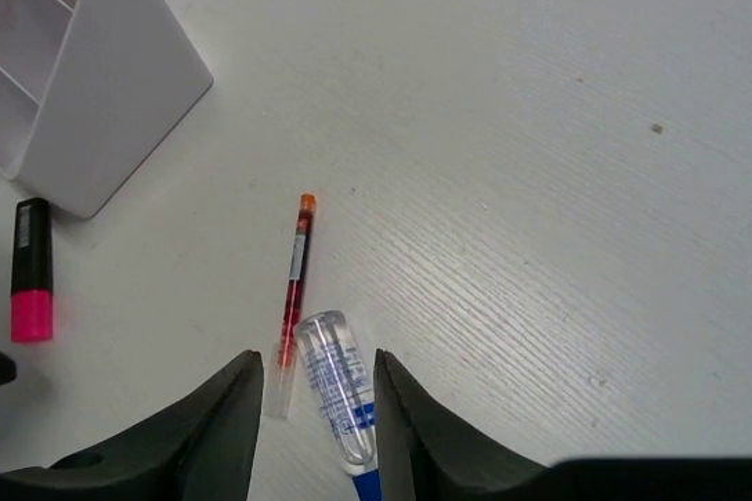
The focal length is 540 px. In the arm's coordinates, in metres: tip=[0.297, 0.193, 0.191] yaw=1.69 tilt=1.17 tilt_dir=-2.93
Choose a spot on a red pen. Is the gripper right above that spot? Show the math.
Red pen: pixel (295, 296)
Where the gripper would land: (391, 414)
Error right in the image ≈ -0.058 m
Error up in the image ≈ 0.071 m
Image right, in the arm's axes = (cos(yaw), sin(yaw)) = (cos(1.69), sin(1.69)) = (-0.119, 0.993)
Image up, in the arm's axes = (-sin(yaw), cos(yaw)) = (-0.993, -0.119)
Move = error right · image right + error up · image up = -0.058 · (-0.119, 0.993) + 0.071 · (-0.993, -0.119) = (-0.064, -0.066) m
Target = tip + move = (0.297, 0.193) + (-0.064, -0.066) = (0.233, 0.127) m
Length of the move = √((-0.064)² + (-0.066)²) = 0.092 m
Lined up (within 0.02 m)? 0.092 ≥ 0.02, so no
